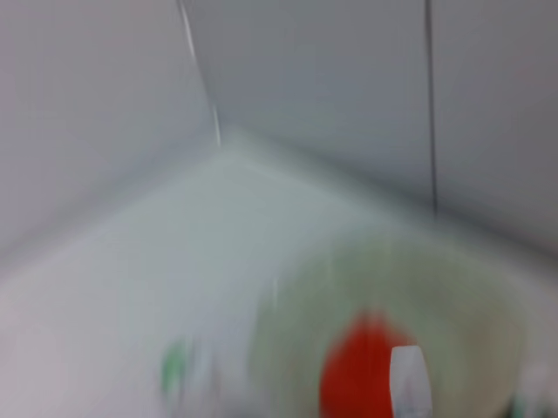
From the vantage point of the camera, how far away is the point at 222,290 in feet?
1.90

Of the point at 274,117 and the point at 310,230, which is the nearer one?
the point at 310,230

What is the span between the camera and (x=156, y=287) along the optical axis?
605 millimetres

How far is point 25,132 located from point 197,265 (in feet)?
0.93

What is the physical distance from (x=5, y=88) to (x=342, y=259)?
45.9 centimetres

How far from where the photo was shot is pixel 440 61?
493mm

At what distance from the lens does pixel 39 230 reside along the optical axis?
729mm

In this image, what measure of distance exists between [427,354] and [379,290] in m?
0.08

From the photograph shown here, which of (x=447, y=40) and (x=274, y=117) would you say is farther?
(x=274, y=117)

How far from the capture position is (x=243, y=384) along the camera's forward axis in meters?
0.47

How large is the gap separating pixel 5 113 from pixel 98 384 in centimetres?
35.9

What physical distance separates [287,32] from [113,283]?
1.185ft

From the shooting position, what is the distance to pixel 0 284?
67.7cm

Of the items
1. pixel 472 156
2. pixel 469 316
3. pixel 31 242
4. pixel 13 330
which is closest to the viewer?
pixel 469 316

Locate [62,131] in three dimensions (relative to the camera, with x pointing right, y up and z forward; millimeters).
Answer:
(-295, 104, 706)

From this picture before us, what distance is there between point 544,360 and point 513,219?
149 mm

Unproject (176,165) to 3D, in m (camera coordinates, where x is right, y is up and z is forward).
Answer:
(-0.171, 0.070, 0.832)

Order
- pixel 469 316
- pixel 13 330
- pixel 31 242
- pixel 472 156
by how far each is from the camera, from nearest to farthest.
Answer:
1. pixel 469 316
2. pixel 472 156
3. pixel 13 330
4. pixel 31 242

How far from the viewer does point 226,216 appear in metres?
0.69

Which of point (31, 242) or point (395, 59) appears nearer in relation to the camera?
point (395, 59)

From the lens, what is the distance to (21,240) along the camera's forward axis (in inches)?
28.24

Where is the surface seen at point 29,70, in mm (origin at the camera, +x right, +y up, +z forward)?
(-314, 172, 654)

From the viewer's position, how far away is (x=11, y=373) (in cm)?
54.8
